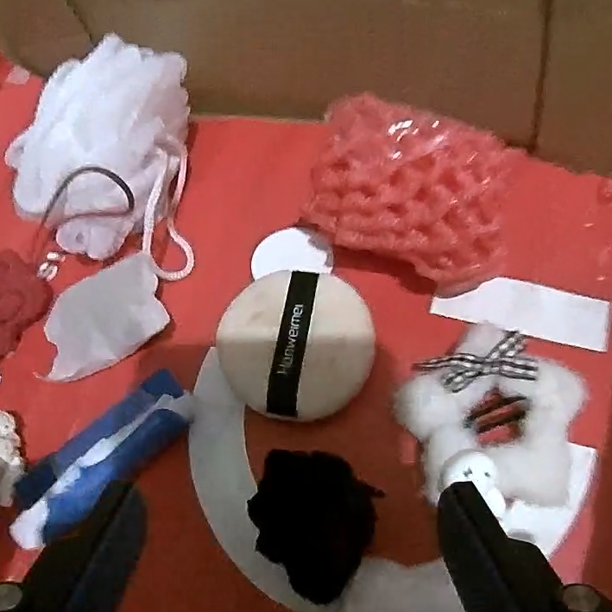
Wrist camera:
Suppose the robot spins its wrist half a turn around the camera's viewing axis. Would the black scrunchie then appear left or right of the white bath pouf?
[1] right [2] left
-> [2] left
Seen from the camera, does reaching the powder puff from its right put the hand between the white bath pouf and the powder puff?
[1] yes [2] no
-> [2] no
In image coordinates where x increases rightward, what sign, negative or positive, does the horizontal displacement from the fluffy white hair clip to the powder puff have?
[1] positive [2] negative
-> [2] negative
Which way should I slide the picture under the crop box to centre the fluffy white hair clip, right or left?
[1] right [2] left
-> [2] left
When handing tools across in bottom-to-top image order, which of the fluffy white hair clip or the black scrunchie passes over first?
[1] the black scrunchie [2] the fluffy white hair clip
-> [1] the black scrunchie
